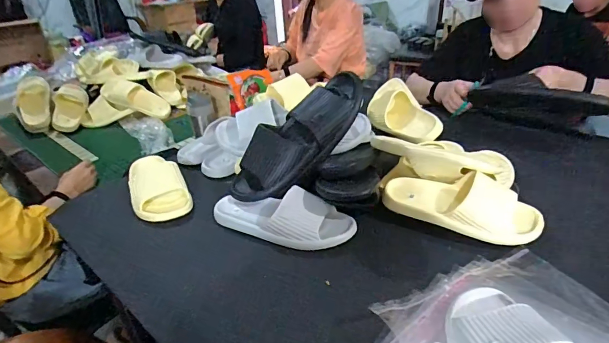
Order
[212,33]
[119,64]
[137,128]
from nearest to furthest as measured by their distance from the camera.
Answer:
[137,128] < [119,64] < [212,33]

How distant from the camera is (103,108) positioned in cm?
146.9

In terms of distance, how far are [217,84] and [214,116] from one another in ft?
0.31

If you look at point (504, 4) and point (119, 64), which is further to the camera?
point (119, 64)

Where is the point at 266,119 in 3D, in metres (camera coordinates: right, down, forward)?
(-0.082, -0.110, 0.825)

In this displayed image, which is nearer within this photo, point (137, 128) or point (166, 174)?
point (166, 174)

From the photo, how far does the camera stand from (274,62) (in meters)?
1.64

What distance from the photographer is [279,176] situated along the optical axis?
28.89 inches

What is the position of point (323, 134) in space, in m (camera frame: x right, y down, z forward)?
(0.036, -0.070, 0.743)

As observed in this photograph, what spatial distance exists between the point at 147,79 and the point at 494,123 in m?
1.29

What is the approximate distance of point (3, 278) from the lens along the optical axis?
86.6 cm

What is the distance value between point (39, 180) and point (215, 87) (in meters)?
0.62

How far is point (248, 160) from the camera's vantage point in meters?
0.76

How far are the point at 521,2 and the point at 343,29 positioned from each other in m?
0.68

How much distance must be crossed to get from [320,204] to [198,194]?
0.29 m

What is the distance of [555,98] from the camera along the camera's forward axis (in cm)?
82.2

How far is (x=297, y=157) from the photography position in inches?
29.15

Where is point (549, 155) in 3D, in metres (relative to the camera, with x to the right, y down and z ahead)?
(0.547, -0.035, 0.856)

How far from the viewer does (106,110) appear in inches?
57.95

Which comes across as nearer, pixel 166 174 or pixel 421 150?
pixel 421 150

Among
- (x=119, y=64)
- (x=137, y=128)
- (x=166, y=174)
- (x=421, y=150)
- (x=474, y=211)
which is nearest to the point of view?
(x=474, y=211)

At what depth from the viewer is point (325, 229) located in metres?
0.66

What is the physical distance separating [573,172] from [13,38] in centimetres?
276.0
